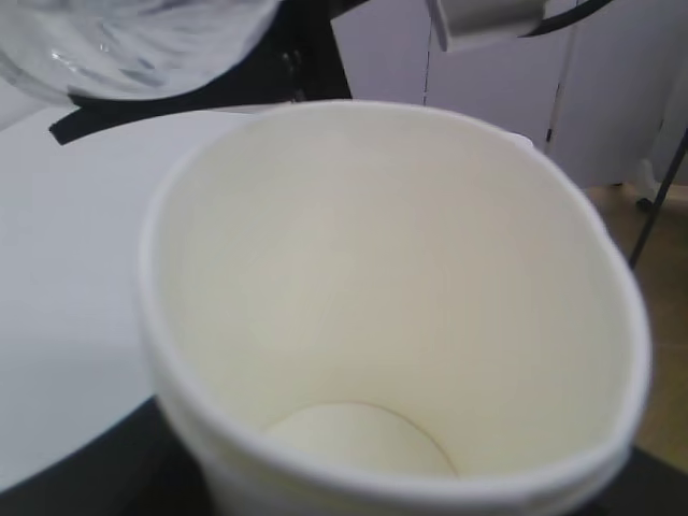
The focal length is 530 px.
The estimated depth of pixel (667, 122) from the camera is 182 cm.
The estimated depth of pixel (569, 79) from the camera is 172 cm.
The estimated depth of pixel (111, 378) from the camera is 30 cm.
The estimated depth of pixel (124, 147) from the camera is 57 cm.
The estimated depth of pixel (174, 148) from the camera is 57 cm.
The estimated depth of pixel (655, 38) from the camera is 165 cm.
